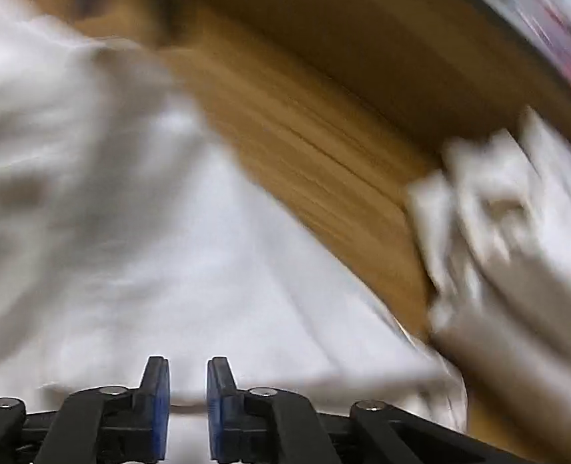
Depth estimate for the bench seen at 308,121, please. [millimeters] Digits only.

393

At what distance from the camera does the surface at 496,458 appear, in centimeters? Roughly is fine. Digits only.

7

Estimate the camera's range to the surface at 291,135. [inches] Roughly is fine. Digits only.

15

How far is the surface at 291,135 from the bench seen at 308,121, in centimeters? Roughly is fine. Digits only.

3

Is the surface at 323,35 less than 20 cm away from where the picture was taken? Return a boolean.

False

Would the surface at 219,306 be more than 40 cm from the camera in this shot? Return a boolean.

False

